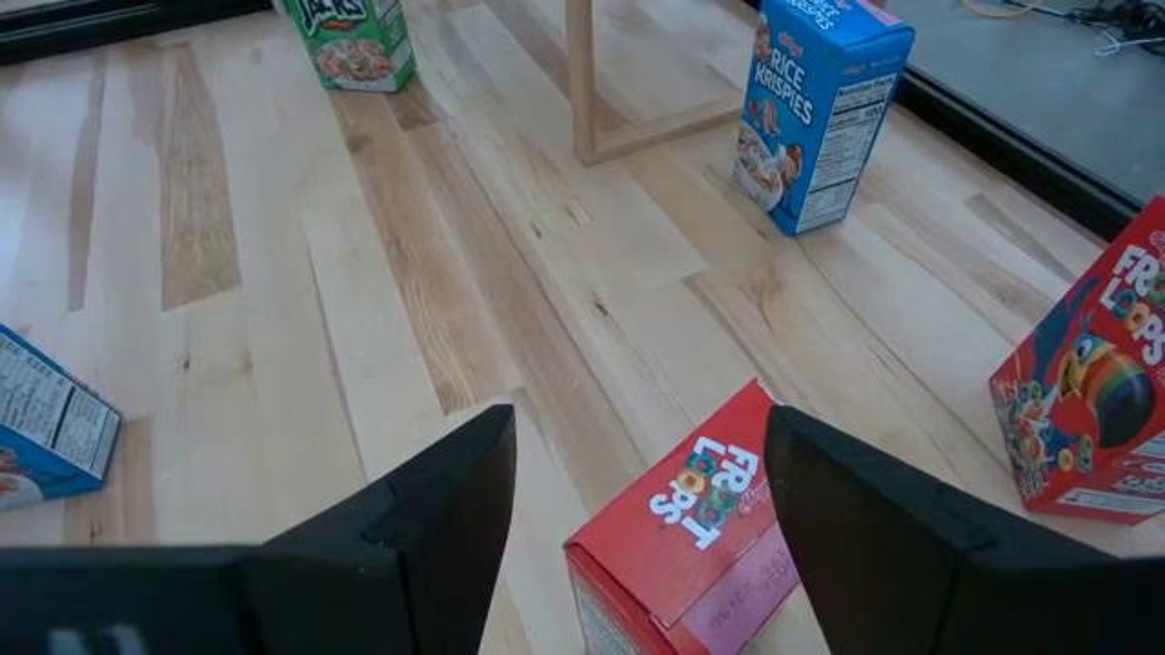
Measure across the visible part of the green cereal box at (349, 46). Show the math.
True size ≈ 8.4 cm
Endpoints: (306, 46), (410, 46)
Apparent size = 410 - 306 = 104 px
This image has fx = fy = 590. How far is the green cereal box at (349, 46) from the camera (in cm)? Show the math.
Depth = focal length · true size / apparent size = 590 · 8.4 / 104 = 47.7 cm
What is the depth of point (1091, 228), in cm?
37.0
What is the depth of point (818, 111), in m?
0.313
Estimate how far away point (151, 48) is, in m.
0.580
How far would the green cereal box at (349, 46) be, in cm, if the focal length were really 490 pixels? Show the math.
Depth = focal length · true size / apparent size = 490 · 8.4 / 104 = 39.6 cm
